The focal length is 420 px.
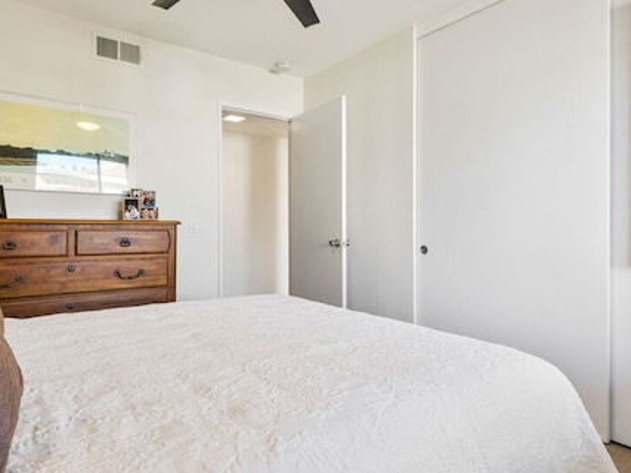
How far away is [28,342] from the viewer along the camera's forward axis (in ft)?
4.34

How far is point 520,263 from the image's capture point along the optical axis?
2.62 meters

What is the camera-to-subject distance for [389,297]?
3366 mm

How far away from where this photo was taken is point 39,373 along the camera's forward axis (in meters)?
1.07

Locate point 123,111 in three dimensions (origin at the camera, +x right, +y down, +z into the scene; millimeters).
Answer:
(-1435, -930, 2962)

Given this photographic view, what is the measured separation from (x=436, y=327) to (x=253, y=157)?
3301 millimetres

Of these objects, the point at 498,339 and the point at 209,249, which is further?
the point at 209,249

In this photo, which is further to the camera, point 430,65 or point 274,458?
point 430,65

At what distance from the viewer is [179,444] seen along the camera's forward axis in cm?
75

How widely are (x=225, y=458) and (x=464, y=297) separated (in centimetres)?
247

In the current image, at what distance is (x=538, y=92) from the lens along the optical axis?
252 centimetres

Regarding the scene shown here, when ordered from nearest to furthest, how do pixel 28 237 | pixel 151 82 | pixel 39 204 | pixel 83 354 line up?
pixel 83 354 < pixel 28 237 < pixel 39 204 < pixel 151 82

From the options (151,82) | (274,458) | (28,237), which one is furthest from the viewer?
(151,82)

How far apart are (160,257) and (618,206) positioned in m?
2.62

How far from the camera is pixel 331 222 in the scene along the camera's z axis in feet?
11.1

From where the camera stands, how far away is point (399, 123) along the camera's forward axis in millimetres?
3266

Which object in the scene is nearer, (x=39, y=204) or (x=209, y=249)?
(x=39, y=204)

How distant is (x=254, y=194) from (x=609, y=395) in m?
4.11

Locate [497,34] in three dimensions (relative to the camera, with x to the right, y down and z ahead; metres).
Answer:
(1.13, -1.27, 2.69)

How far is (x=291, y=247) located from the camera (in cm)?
397

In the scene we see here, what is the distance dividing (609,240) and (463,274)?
85 cm

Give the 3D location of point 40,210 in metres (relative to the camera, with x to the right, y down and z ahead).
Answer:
(-1.84, -0.17, 2.62)

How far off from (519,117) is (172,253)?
2.34 m
